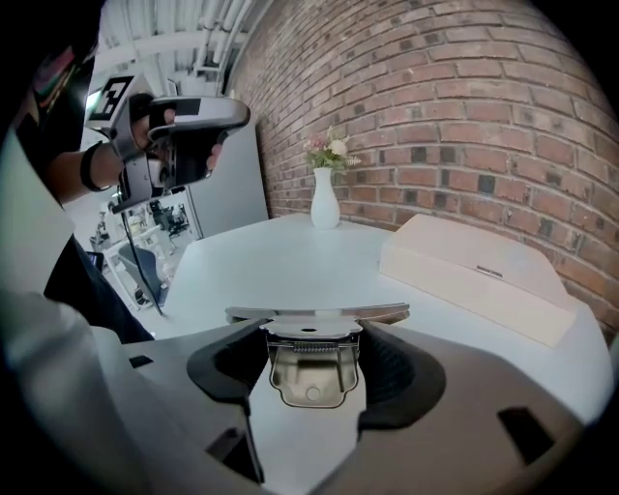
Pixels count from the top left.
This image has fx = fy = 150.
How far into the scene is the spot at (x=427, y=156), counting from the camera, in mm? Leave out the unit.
288
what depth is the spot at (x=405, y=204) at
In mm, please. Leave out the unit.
392
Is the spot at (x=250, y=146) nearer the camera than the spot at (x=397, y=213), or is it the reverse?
spot at (x=397, y=213)
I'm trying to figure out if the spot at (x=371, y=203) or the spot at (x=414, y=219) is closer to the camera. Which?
spot at (x=414, y=219)
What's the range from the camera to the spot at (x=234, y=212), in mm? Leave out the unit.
967
